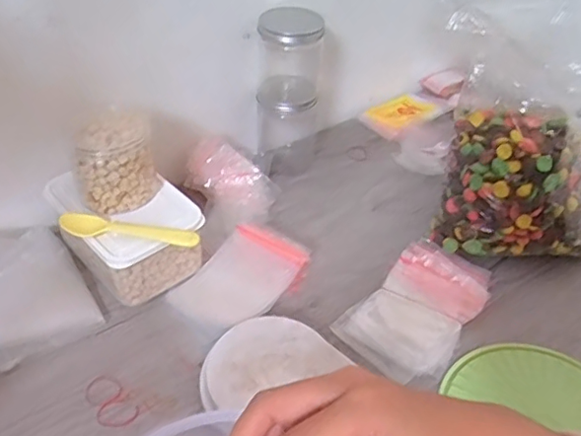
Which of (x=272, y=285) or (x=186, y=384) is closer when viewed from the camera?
(x=186, y=384)

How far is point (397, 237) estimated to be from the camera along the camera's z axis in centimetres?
79.4

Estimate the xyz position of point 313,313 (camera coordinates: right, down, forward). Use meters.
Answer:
(0.028, 0.117, 0.686)

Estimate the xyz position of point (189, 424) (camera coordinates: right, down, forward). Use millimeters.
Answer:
(-68, 139, 374)

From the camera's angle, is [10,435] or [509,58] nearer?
[10,435]

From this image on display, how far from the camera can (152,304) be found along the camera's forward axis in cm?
68.3

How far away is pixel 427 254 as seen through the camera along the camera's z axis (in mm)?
731

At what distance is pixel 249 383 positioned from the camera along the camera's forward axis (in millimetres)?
573

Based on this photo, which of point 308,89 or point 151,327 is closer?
point 151,327

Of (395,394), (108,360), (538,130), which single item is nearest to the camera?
(395,394)

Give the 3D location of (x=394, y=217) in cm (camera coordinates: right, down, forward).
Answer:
(15.4, -0.1, 83.4)

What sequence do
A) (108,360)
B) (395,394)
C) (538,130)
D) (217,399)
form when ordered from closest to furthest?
1. (395,394)
2. (217,399)
3. (108,360)
4. (538,130)

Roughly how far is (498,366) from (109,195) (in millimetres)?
484

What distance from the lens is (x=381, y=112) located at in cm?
97.9

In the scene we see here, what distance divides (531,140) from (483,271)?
171 mm

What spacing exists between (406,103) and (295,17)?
1.157ft

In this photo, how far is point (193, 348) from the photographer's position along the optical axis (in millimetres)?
634

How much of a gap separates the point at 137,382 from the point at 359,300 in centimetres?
27.7

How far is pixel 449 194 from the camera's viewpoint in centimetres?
74.8

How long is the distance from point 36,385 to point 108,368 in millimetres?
74

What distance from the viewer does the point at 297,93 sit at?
84.9cm

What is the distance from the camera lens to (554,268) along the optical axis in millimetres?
753

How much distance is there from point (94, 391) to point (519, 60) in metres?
0.648
